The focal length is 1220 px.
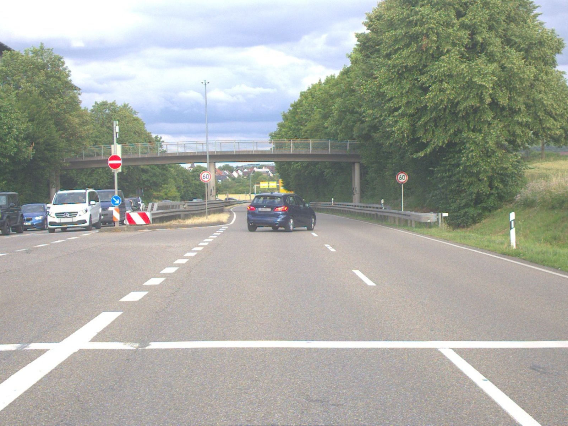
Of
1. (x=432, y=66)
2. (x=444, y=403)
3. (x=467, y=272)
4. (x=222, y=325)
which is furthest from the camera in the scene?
(x=432, y=66)

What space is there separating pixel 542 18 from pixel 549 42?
1.61m

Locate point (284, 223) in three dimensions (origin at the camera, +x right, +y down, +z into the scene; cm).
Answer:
(2, 39, 4736)

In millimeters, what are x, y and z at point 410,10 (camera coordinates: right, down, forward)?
(5759, -9167, 55346)

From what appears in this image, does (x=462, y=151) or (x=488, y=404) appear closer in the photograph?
(x=488, y=404)

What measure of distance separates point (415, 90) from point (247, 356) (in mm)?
43629

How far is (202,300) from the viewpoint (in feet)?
56.5

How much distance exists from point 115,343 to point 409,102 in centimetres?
4331

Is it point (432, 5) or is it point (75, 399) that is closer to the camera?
point (75, 399)

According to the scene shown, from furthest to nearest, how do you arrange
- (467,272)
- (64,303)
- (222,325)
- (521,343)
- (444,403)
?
(467,272), (64,303), (222,325), (521,343), (444,403)

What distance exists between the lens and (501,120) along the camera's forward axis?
53697 mm

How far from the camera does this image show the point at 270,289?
1906 cm

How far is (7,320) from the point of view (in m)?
14.8

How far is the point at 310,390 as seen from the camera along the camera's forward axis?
30.1 feet

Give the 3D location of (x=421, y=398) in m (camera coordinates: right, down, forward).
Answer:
(1.01, 1.35, 8.96)

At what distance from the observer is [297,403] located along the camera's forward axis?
8.65 m

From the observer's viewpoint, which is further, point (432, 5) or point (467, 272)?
point (432, 5)

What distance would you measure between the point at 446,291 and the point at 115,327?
6698 millimetres

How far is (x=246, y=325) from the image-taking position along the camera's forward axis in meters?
13.7

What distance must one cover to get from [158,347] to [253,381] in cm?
236

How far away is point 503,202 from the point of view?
54227 millimetres

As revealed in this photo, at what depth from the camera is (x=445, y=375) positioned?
10072 mm

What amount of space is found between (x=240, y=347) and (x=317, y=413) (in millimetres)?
3483
